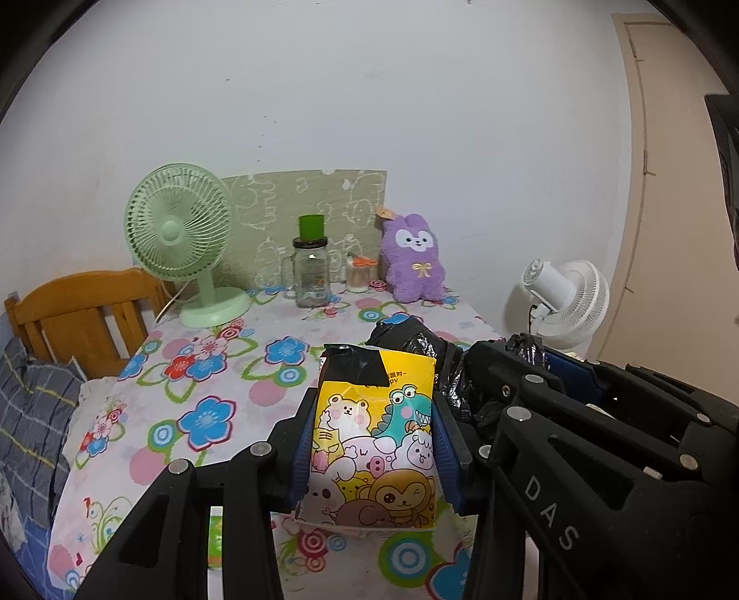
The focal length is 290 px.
Measure the width of the purple plush rabbit near [409, 249] from the image. (Unit: mm) Answer in JSON.
Answer: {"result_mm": 117}
What's the z-distance of the yellow cartoon-animal tissue pack near [373, 471] from the camera in mm? Answer in JSON.
Answer: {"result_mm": 91}
Tell me the distance between the yellow cartoon-animal tissue pack near [373, 471] and the purple plush rabbit near [409, 249]. (Unit: mm) Answer in JSON.
Answer: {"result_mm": 564}
